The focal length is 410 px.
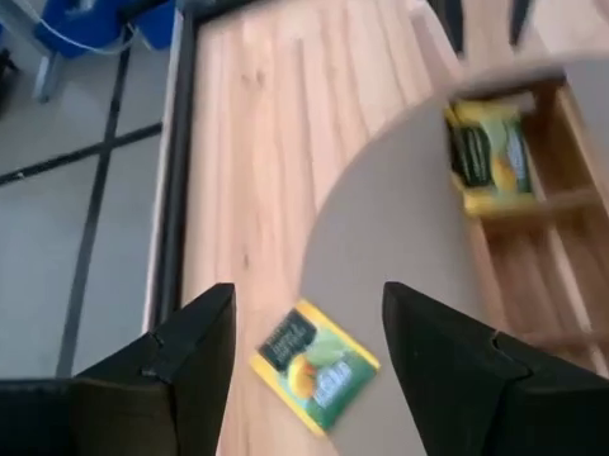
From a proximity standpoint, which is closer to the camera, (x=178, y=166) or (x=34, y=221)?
(x=178, y=166)

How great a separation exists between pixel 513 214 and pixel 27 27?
2815 mm

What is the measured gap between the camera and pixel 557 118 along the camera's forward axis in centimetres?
28.5

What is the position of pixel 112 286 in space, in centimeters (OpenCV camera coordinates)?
(-71.9, 22.0, 148.1)

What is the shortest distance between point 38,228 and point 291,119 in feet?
5.911

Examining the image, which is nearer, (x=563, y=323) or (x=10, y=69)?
(x=563, y=323)

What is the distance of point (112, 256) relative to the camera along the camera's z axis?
154.7cm

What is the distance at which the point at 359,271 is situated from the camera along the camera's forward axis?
32.1 cm

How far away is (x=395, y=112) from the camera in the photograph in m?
0.375

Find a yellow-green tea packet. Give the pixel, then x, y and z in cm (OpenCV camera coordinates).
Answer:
[315,367], at (0.7, 10.0, 29.4)

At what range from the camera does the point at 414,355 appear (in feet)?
0.292

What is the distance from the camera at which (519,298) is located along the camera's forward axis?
0.891 ft

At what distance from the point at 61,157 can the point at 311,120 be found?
6.435 feet

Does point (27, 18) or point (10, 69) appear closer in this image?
point (27, 18)

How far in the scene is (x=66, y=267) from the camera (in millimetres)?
1597

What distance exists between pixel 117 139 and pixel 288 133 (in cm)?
170.8

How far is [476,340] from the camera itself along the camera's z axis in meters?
0.073

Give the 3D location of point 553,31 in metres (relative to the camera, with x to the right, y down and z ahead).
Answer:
(0.208, -0.165, 0.358)
